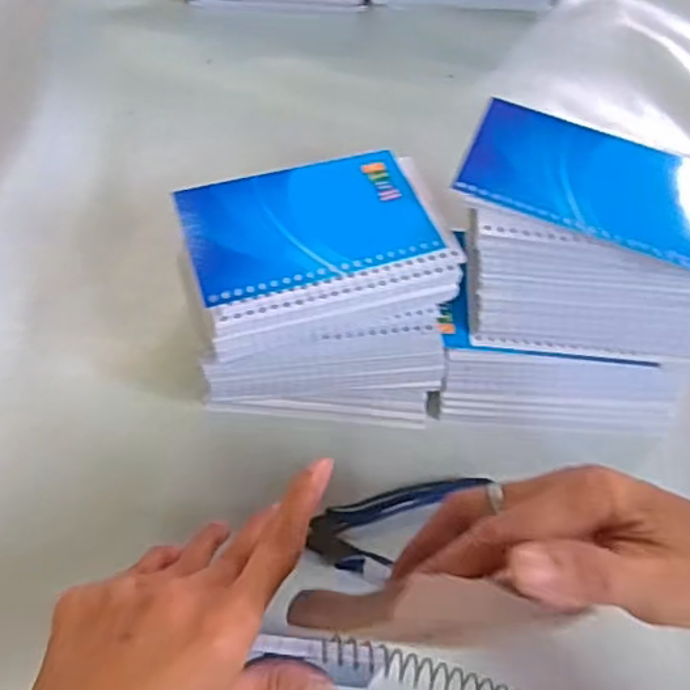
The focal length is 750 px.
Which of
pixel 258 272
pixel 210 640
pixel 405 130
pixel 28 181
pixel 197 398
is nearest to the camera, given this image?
pixel 210 640

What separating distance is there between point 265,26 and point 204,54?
0.063 metres

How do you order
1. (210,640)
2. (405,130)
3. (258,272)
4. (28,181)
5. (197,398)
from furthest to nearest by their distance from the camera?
(405,130) > (28,181) > (197,398) > (258,272) > (210,640)

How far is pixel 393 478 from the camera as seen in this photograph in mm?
442

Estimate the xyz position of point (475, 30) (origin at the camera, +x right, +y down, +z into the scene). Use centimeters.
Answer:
(11.2, -26.9, 62.3)

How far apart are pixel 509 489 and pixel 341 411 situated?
0.447 ft

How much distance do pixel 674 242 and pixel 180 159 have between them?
342 mm

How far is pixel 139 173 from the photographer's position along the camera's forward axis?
0.532 metres

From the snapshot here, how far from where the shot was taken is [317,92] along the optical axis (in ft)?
1.883

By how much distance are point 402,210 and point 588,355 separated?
0.420 ft

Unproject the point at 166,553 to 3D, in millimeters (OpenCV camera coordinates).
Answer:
(-81, 92, 348)

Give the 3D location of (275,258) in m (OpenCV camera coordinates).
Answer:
(-0.036, -0.045, 0.384)

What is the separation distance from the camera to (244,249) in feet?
1.268

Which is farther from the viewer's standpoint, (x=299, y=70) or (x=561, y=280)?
(x=299, y=70)

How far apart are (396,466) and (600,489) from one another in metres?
0.164

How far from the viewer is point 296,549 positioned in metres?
0.317

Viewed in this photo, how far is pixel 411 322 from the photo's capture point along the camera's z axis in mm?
414

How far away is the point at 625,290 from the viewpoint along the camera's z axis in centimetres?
39.8

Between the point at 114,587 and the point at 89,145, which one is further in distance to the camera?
the point at 89,145

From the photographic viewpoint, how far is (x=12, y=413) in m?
0.430

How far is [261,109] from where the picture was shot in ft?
1.865

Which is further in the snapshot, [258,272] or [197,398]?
[197,398]

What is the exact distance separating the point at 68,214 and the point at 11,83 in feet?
0.416
